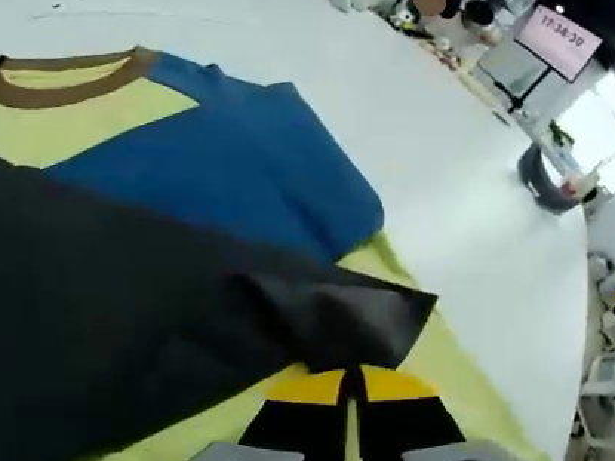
Along the camera's viewing axis, the surface at (537, 430) is 15 cm out.
When the garment seen at (171, 243) and the surface at (343, 273) are compared by camera distance, the farther is the surface at (343, 273).
The Euclidean distance from the surface at (537, 430) to the garment seen at (171, 243) measures 27 cm.
The surface at (605, 190) lies at a distance from the surface at (549, 138) of about 222 cm.
The distance between the lens and the surface at (485, 172) is 40 cm.
Of the surface at (111, 193) and the surface at (605, 190), the shallower in depth is the surface at (111, 193).
Of the surface at (374, 171) and the surface at (549, 138), the more distant from the viewpoint is the surface at (549, 138).
